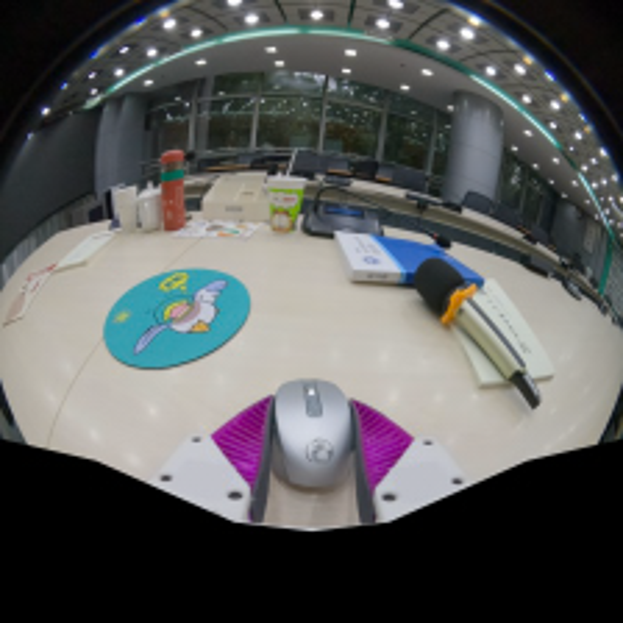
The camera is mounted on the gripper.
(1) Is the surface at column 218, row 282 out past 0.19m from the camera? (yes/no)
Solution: yes
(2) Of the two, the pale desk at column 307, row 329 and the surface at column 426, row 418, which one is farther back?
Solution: the pale desk at column 307, row 329
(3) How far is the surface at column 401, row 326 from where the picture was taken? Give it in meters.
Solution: 0.311m
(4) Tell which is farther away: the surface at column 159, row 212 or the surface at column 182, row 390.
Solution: the surface at column 159, row 212
